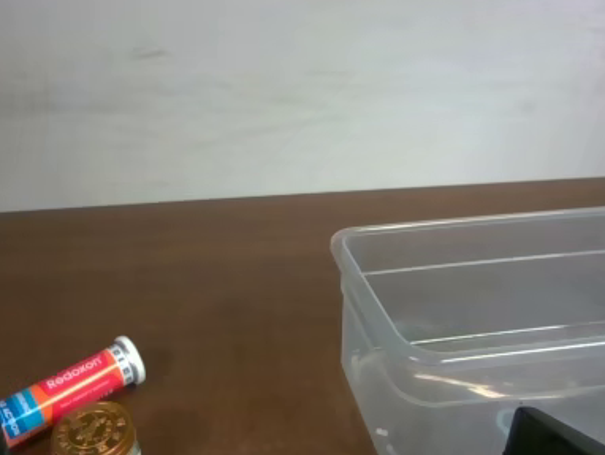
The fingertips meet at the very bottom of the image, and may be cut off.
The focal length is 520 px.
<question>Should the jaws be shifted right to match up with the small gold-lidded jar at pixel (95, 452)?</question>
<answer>no</answer>
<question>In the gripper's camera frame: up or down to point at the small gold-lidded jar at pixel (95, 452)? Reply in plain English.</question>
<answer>From the wrist cam's viewpoint, getting the tool on the small gold-lidded jar at pixel (95, 452) means going down.</answer>
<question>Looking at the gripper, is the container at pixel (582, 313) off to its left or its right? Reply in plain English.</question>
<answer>The lateral correction needed for the container at pixel (582, 313) is to the right.</answer>
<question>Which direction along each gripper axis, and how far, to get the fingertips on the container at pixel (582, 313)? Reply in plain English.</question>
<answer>The fingertips will meet the container at pixel (582, 313) after a gripper-frame move of 24.3cm to the right, 13.7cm down and 25.9cm forward.</answer>
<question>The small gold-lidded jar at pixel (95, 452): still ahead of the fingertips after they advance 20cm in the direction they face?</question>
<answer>no</answer>
